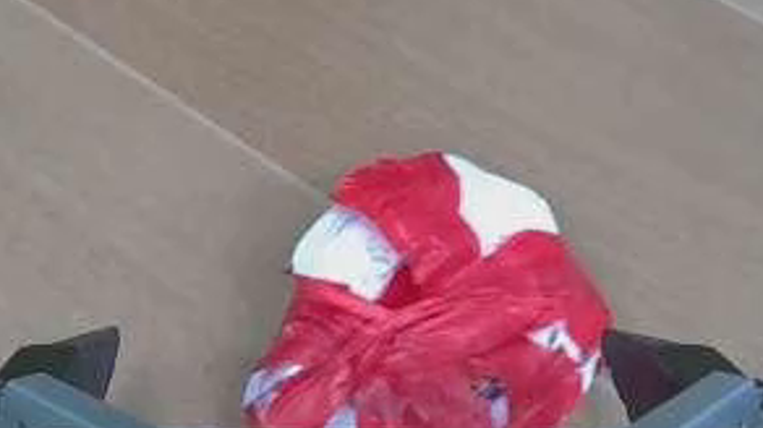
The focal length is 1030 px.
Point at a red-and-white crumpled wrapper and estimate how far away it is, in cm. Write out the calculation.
Location: (429, 311)
Endpoints: (291, 294), (602, 294)
Span in the image = 602 - 291 = 311 px
Physical span ≈ 7.4 cm
Distance = focal length · physical span / span in the image = 1030 · 7.4 / 311 = 24.5 cm
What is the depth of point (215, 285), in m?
0.265
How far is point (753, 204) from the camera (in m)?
0.290
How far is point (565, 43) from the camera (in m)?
0.318
